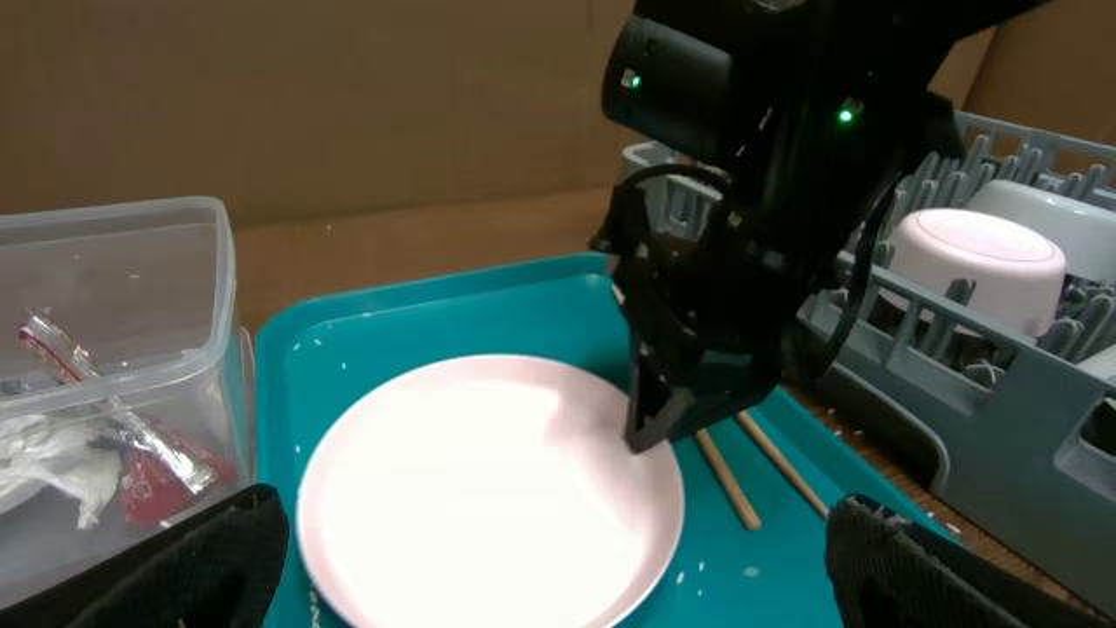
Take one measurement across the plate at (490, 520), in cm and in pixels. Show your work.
Real size ≈ 18.5 cm
Edges: (299, 491), (682, 491)
Size in pixels = 682 − 299 = 383 px
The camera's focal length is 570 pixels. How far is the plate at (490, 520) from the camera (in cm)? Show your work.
Depth = focal length × real size ÷ size in pixels = 570 × 18.5 ÷ 383 = 27.5 cm
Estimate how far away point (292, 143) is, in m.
0.531
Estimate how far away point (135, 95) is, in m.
0.467
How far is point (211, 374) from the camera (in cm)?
22.0
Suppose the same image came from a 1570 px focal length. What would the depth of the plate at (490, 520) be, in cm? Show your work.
Depth = focal length × real size ÷ size in pixels = 1570 × 18.5 ÷ 383 = 75.8 cm
